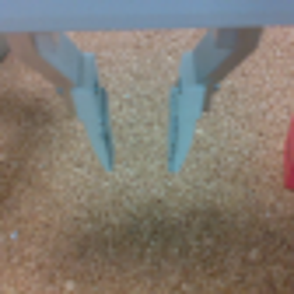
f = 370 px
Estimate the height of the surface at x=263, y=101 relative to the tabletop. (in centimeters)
0.0
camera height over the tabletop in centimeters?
19.8
